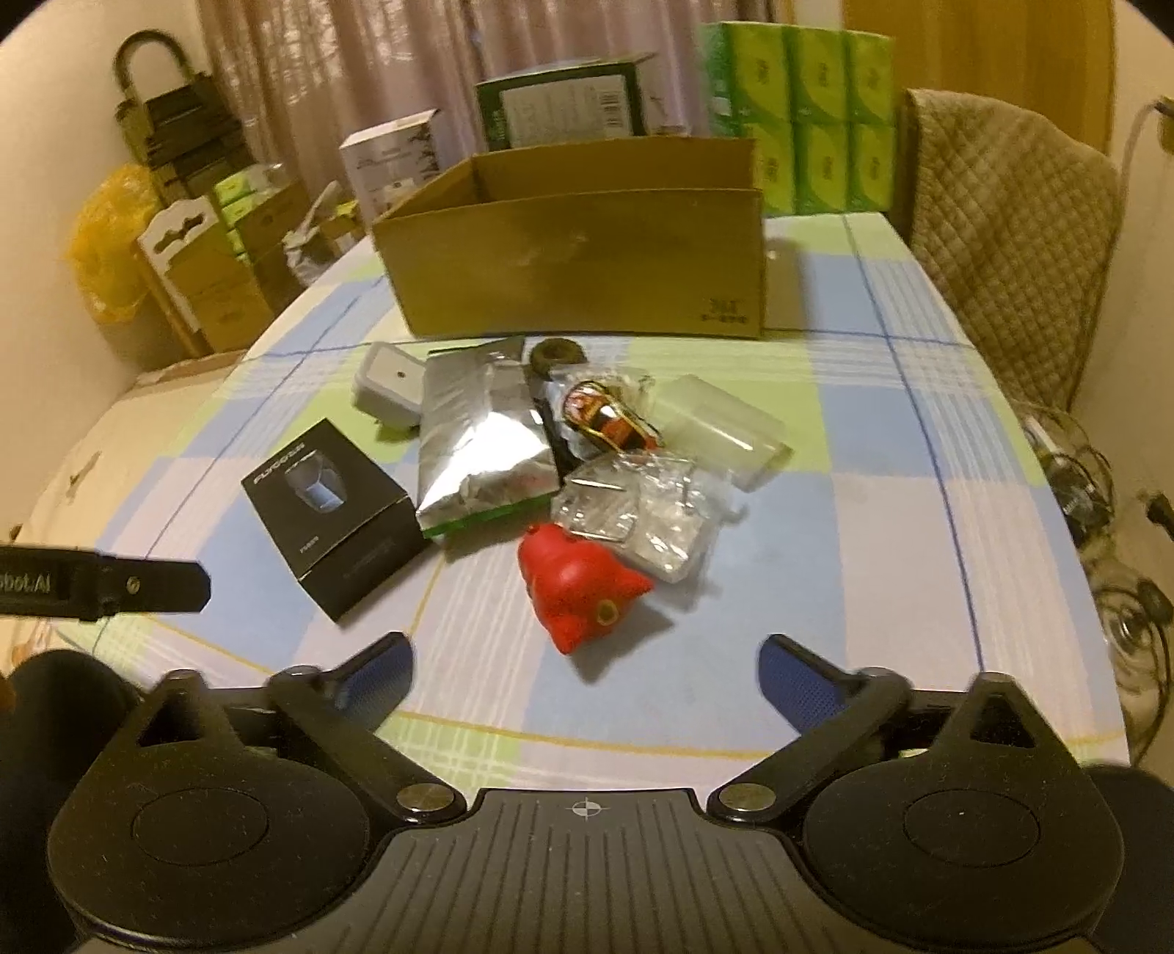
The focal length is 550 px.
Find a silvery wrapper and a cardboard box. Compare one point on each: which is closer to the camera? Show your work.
Silvery wrapper: at (486, 459), depth ≈ 30.7 cm
Cardboard box: at (642, 233), depth ≈ 37.6 cm
Depths: 30.7 < 37.6
Closer to the camera: silvery wrapper
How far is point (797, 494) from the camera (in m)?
0.31
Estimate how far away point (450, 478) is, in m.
0.30
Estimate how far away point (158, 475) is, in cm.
44.4
